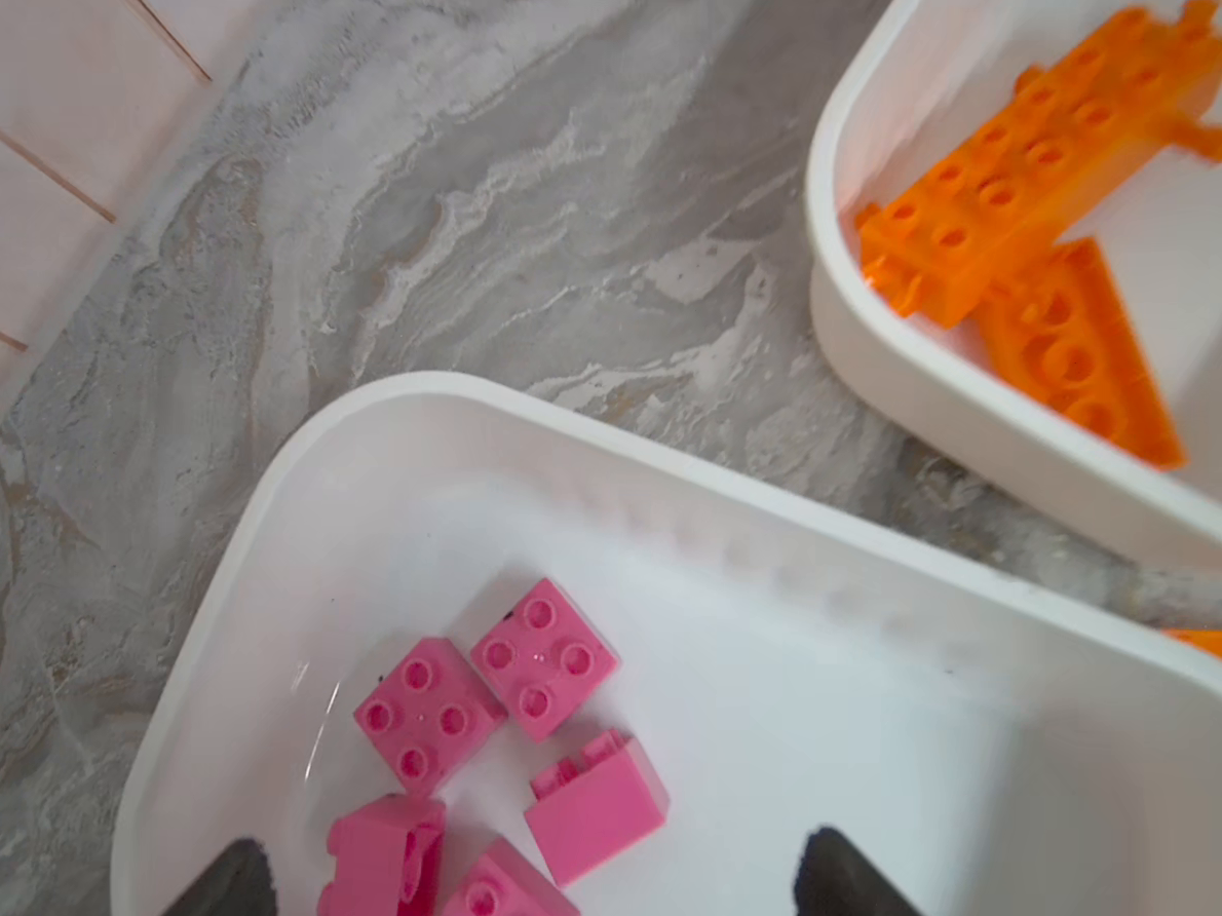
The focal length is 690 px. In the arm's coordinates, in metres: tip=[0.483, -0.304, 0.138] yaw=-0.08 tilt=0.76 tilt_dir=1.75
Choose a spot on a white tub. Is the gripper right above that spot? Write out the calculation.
White tub: at (740, 488)
Spot straight below the gripper: (607, 784)
Offset right in the image ≈ 0.036 m
Offset up in the image ≈ 0.062 m
Image right, in the arm's axes = (cos(yaw), sin(yaw)) = (cos(-0.08), sin(-0.08)) = (0.997, -0.080)
Image up, in the arm's axes = (-sin(yaw), cos(yaw)) = (0.080, 0.997)
Move = offset right * image right + offset up * image up = 0.036 * (0.997, -0.080) + 0.062 * (0.080, 0.997) = (0.041, 0.059) m
Goal = tip + move = (0.483, -0.304) + (0.041, 0.059) = (0.524, -0.245) m
Length of the move = sqrt(0.041^2 + 0.059^2) = 0.072 m
Lined up (within 0.02 m)? 0.072 >= 0.02, so no
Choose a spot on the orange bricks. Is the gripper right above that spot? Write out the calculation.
Orange bricks: at (1048, 152)
Spot straight below the gripper: (607, 784)
Offset right in the image ≈ 0.125 m
Offset up in the image ≈ 0.151 m
Image right, in the arm's axes = (cos(yaw), sin(yaw)) = (cos(-0.08), sin(-0.08)) = (0.997, -0.080)
Image up, in the arm's axes = (-sin(yaw), cos(yaw)) = (0.080, 0.997)
Move = offset right * image right + offset up * image up = 0.125 * (0.997, -0.080) + 0.151 * (0.080, 0.997) = (0.137, 0.141) m
Goal = tip + move = (0.483, -0.304) + (0.137, 0.141) = (0.620, -0.163) m
Length of the move = sqrt(0.137^2 + 0.141^2) = 0.197 m
Lined up (within 0.02 m)? 0.197 >= 0.02, so no
